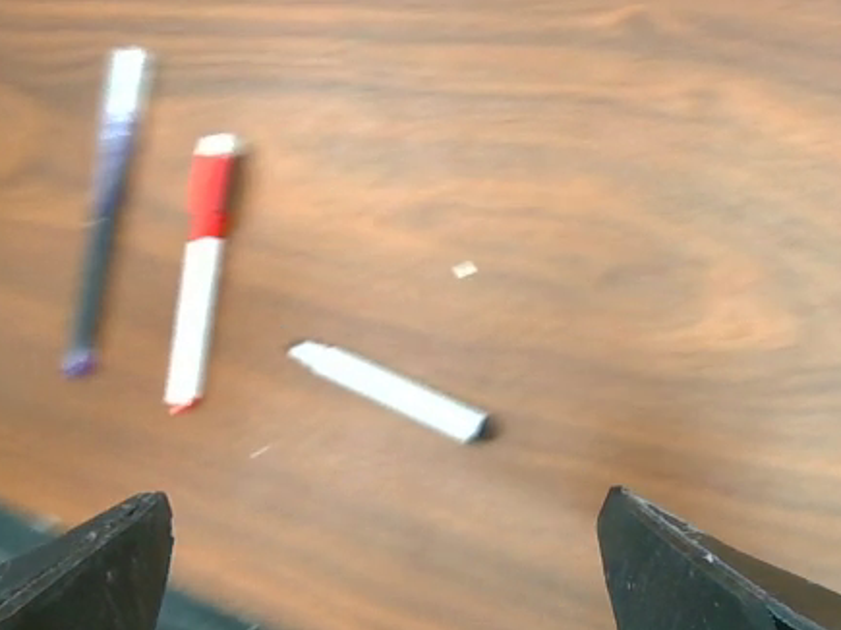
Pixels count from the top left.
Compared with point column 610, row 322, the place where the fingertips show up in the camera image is lower.
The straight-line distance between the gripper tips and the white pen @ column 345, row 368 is 14.8 centimetres.
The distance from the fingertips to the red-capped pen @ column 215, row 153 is 20.1 centimetres.
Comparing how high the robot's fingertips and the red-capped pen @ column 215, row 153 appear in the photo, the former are lower.
